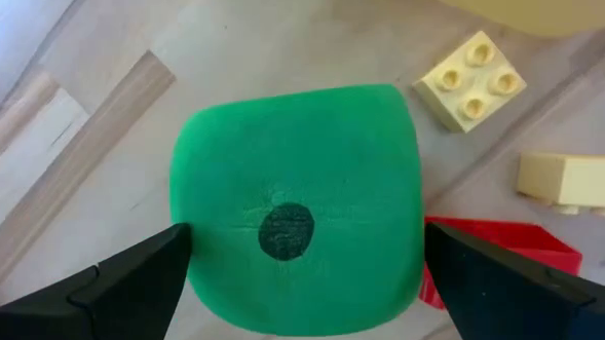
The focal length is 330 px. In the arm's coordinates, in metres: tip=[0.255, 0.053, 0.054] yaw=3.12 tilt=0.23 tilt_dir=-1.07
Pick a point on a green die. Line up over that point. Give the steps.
Green die: pixel (297, 212)
Spot straight below the gripper: (309, 235)
Offset right in the picture ~ -0.003 m
Offset up in the picture ~ 0.010 m
Picture right, in the arm's axes = (cos(yaw), sin(yaw)) = (cos(3.12), sin(3.12)) = (-1.000, 0.022)
Picture up, in the arm's axes = (-sin(yaw), cos(yaw)) = (-0.022, -1.000)
Move = offset right * picture right + offset up * picture up = -0.003 * (-1.000, 0.022) + 0.010 * (-0.022, -1.000) = (0.003, -0.010) m
Goal = tip + move = (0.255, 0.053) + (0.003, -0.010) = (0.258, 0.043) m
Length of the move = sqrt(0.003**2 + (-0.010)**2) = 0.010 m
Lined up already (within 0.02 m)? 0.010 < 0.02, so yes
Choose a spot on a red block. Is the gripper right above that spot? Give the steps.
Red block: pixel (507, 235)
Spot straight below the gripper: (309, 235)
Offset right in the picture ~ 0.091 m
Offset up in the picture ~ -0.015 m
Picture right, in the arm's axes = (cos(yaw), sin(yaw)) = (cos(3.12), sin(3.12)) = (-1.000, 0.022)
Picture up, in the arm's axes = (-sin(yaw), cos(yaw)) = (-0.022, -1.000)
Move = offset right * picture right + offset up * picture up = 0.091 * (-1.000, 0.022) + (-0.015) * (-0.022, -1.000) = (-0.091, 0.017) m
Goal = tip + move = (0.255, 0.053) + (-0.091, 0.017) = (0.164, 0.070) m
Length of the move = sqrt((-0.091)**2 + 0.017**2) = 0.093 m
Lined up (within 0.02 m)? 0.093 >= 0.02, so no
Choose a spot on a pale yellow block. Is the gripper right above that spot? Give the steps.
Pale yellow block: pixel (469, 81)
Spot straight below the gripper: (309, 235)
Offset right in the picture ~ 0.069 m
Offset up in the picture ~ 0.054 m
Picture right, in the arm's axes = (cos(yaw), sin(yaw)) = (cos(3.12), sin(3.12)) = (-1.000, 0.022)
Picture up, in the arm's axes = (-sin(yaw), cos(yaw)) = (-0.022, -1.000)
Move = offset right * picture right + offset up * picture up = 0.069 * (-1.000, 0.022) + 0.054 * (-0.022, -1.000) = (-0.070, -0.052) m
Goal = tip + move = (0.255, 0.053) + (-0.070, -0.052) = (0.185, 0.001) m
Length of the move = sqrt((-0.070)**2 + (-0.052)**2) = 0.087 m
Lined up (within 0.02 m)? 0.087 >= 0.02, so no
